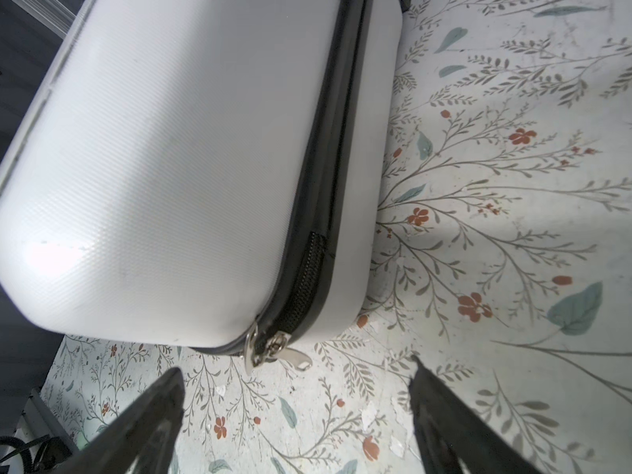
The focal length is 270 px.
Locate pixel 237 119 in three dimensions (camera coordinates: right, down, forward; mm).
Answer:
(-32, -45, 105)

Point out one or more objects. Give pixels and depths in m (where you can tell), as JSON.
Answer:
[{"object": "black zipper band", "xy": [327, 196]}, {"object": "luggage", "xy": [162, 164], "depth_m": 0.083}]

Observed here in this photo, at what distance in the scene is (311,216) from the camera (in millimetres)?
137

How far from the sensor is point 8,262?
77mm

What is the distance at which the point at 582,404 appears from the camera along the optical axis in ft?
0.497

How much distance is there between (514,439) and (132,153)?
0.744 ft

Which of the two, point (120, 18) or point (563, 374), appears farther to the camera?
point (563, 374)

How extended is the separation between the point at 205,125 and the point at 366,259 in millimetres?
148

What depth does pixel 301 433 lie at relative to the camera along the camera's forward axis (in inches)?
8.62

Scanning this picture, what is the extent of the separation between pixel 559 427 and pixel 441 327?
68 millimetres

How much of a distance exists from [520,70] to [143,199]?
0.291 m

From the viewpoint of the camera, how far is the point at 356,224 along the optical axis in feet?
0.619

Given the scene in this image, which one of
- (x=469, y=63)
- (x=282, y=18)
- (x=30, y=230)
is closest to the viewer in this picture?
(x=30, y=230)

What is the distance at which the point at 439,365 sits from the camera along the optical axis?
188 millimetres

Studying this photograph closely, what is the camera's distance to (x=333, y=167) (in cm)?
15.4

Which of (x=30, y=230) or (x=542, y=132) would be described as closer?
(x=30, y=230)

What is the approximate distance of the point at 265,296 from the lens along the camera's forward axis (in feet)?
0.400

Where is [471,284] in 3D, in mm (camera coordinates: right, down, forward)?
(107, 31, 195)
